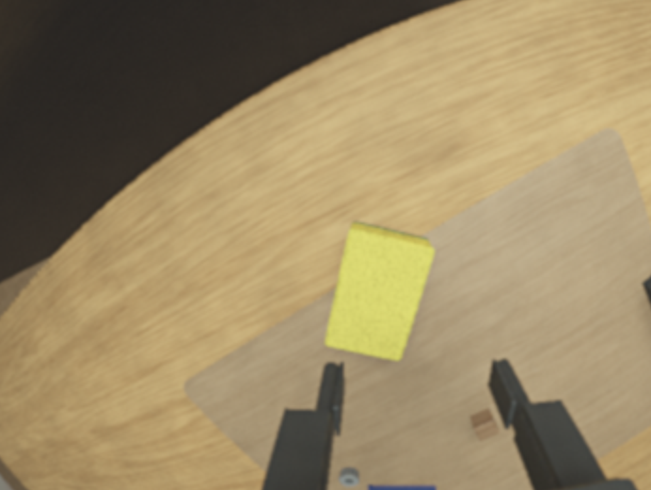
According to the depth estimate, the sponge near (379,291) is 27 cm from the camera.
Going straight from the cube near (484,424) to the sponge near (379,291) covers 18 cm.
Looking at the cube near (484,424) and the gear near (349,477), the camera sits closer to the cube.
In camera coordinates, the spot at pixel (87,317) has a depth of 36 cm.
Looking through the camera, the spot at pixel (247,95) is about 75 cm away.
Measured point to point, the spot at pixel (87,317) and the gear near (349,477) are 34 cm apart.
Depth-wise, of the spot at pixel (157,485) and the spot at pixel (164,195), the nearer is the spot at pixel (164,195).
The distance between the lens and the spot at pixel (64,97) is 33 cm.
